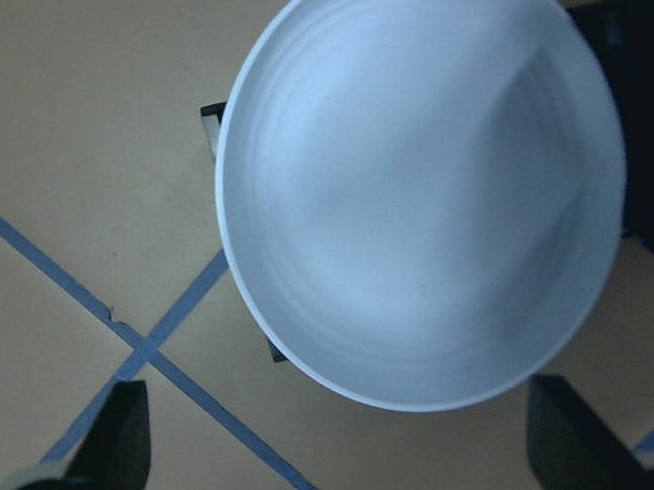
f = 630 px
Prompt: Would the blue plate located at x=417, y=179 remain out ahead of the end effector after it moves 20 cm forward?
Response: no

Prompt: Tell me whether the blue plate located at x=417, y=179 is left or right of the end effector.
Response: It's right for the blue plate located at x=417, y=179.

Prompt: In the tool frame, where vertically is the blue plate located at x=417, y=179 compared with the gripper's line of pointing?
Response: About 3.5 cm up.

